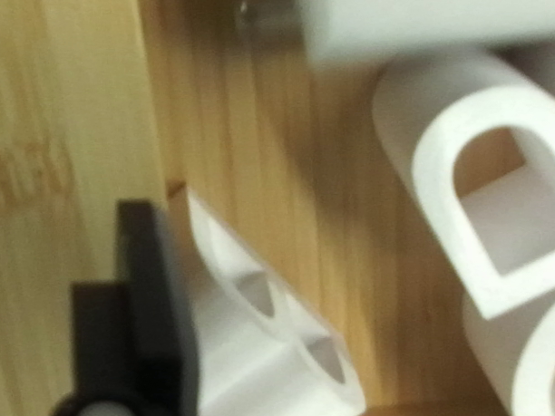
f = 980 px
Between the spot at (x=143, y=235) and the spot at (x=537, y=122), the nearer to the camera turns out to be the spot at (x=143, y=235).
Between the spot at (x=23, y=404) and the spot at (x=38, y=8), the nearer to the camera turns out to be the spot at (x=38, y=8).
The depth at the spot at (x=94, y=140) is 17.3 centimeters.
The spot at (x=48, y=187) sits 17.6 centimeters from the camera.
The spot at (x=42, y=33) has a depth from the camera of 16.4 centimeters.
The spot at (x=48, y=187) and the spot at (x=537, y=122) are 9.9 centimeters apart.
